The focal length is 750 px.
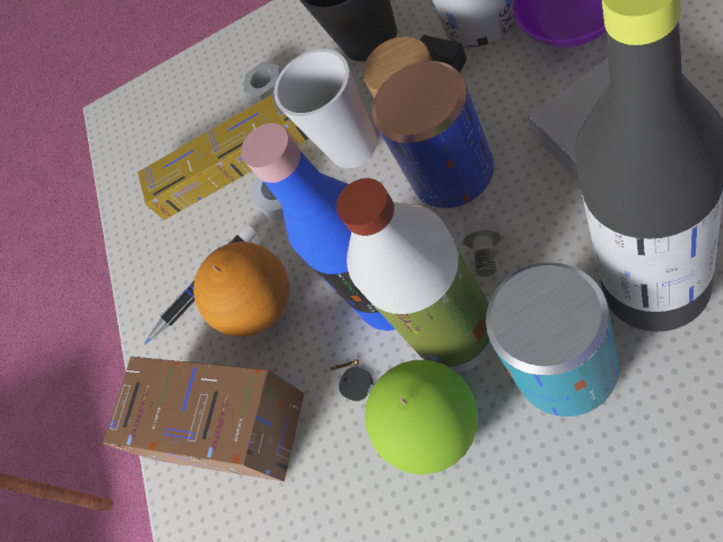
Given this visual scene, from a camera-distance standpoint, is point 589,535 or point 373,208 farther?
point 589,535

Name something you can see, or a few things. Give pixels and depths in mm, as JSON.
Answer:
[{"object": "bottle", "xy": [652, 173], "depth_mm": 370}, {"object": "can", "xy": [555, 338], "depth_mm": 452}, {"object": "bolt", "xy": [482, 244], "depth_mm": 593}, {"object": "nut", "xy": [260, 79], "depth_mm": 779}]

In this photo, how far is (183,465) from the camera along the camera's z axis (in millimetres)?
633

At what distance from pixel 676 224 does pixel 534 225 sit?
0.695ft

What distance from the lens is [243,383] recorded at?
22.34 inches

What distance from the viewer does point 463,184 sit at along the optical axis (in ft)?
2.01

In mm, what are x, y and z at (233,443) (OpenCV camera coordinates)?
(-93, 126, 549)

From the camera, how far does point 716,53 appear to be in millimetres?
615

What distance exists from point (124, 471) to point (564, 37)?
1.47 metres

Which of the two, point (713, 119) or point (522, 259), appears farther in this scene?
point (522, 259)

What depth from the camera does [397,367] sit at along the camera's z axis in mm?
533

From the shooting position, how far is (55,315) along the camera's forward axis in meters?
2.04

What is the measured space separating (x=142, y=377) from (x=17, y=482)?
105.8 cm

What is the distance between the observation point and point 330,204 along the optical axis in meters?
0.48

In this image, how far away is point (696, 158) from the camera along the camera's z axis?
1.207ft

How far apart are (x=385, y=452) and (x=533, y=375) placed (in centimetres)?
12.3

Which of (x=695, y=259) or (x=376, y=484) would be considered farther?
(x=376, y=484)

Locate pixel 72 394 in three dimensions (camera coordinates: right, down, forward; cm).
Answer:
(-72.9, 31.2, 190.4)
